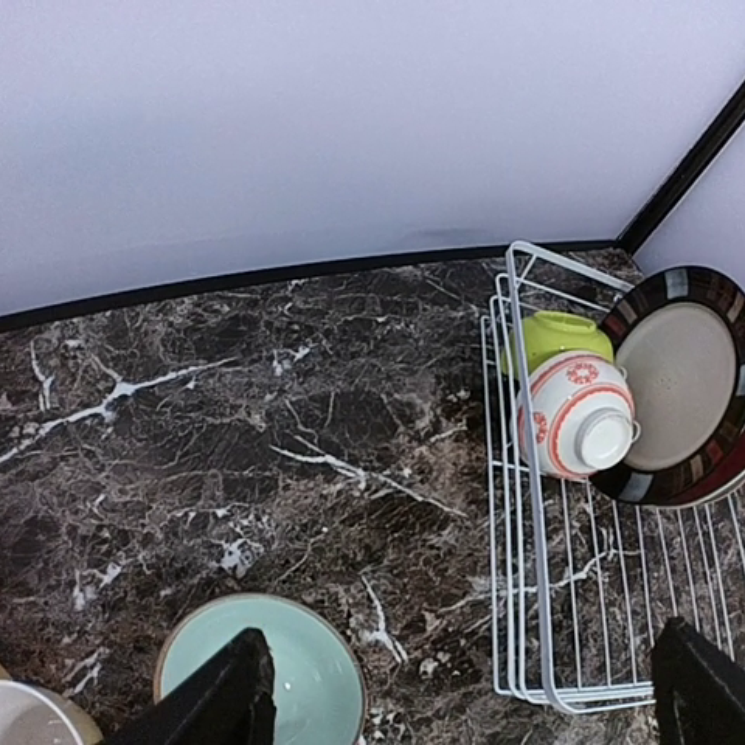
To align with the gripper, the plate at (685, 332) must be shifted in the image frame to the left.
The translation of the rack at (592, 573) that puts it where the plate at (685, 332) is, in camera coordinates, is 83 mm to the right, 218 mm up and 1 mm back.
